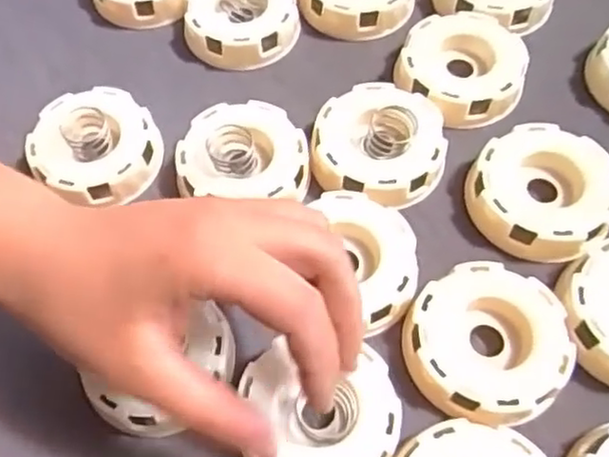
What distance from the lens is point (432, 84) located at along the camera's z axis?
350 mm

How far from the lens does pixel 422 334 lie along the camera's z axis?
28.3 centimetres

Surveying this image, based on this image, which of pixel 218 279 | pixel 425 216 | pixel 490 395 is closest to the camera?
pixel 218 279

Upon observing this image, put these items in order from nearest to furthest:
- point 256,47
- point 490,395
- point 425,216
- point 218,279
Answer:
point 218,279 < point 490,395 < point 425,216 < point 256,47

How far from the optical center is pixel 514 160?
332mm

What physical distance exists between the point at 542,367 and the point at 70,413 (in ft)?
0.655

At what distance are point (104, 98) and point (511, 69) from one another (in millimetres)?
213

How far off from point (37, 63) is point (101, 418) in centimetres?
22.0

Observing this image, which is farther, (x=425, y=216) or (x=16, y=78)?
(x=16, y=78)

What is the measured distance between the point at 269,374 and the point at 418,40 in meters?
0.203

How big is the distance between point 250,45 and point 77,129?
0.346ft

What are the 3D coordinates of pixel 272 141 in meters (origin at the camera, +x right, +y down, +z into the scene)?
(-0.017, -0.045, 0.337)

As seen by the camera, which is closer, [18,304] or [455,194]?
[18,304]

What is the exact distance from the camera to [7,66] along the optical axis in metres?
0.386

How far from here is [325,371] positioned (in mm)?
218

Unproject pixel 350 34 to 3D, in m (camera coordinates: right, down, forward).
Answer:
(0.026, -0.113, 0.389)

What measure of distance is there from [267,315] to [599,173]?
0.196m

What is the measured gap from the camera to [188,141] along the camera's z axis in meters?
0.332

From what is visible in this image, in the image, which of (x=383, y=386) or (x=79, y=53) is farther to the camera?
(x=79, y=53)

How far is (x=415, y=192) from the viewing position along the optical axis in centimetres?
33.3

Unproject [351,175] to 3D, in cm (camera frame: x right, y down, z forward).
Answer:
(2.2, -2.6, 32.4)

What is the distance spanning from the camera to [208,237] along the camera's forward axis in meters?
0.211

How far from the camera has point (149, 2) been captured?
0.386 metres
